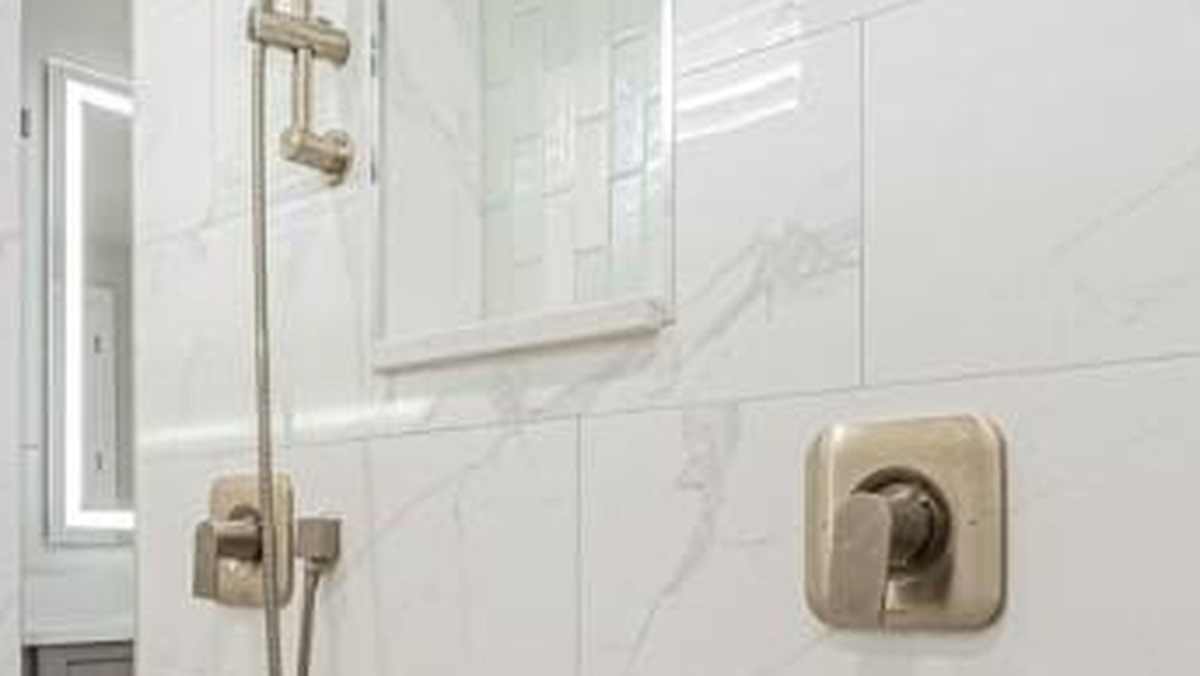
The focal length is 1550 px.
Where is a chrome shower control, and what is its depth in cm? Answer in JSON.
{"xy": [907, 523], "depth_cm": 101.9}
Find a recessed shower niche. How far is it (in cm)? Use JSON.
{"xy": [530, 57], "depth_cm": 143.9}
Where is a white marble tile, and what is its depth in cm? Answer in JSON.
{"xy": [1058, 625], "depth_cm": 98.7}
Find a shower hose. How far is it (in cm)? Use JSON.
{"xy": [271, 541], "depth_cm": 143.0}
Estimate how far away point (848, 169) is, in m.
1.085
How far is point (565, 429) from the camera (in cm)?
125.6
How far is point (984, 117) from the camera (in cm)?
102.0
